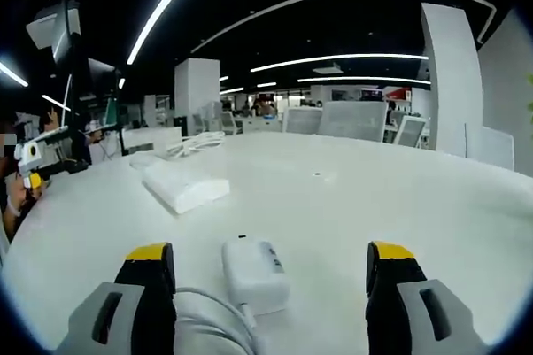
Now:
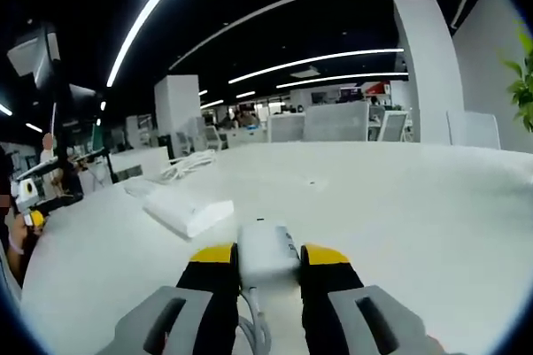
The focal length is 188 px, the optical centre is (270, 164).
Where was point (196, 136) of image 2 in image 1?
[212, 120]
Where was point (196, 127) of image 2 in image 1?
[213, 111]
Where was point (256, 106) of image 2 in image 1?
[275, 97]
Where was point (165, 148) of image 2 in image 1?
[179, 128]
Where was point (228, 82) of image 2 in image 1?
[250, 71]
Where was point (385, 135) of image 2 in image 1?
[401, 139]
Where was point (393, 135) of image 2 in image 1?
[409, 141]
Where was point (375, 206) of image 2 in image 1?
[382, 208]
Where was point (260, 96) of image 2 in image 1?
[281, 87]
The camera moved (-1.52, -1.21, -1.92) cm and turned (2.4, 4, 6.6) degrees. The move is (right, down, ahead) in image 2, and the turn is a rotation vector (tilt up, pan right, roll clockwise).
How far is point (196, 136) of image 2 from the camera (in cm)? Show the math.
Same point in image 1: (212, 120)
Lens distortion: small
With the camera's turn undone = (212, 120) rotated by (-2.4, -4, -6.6) degrees = (194, 135)
Shift in x = 194 - 196 = -2 px, too small to triangulate
Estimated depth ≈ 392.1 cm
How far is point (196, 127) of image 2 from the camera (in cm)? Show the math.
Same point in image 1: (213, 111)
Lens distortion: small
With the camera's turn undone = (213, 111) rotated by (-2.4, -4, -6.6) degrees = (194, 126)
Shift in x = 194 - 196 = -2 px, too small to triangulate
Estimated depth ≈ 398.1 cm
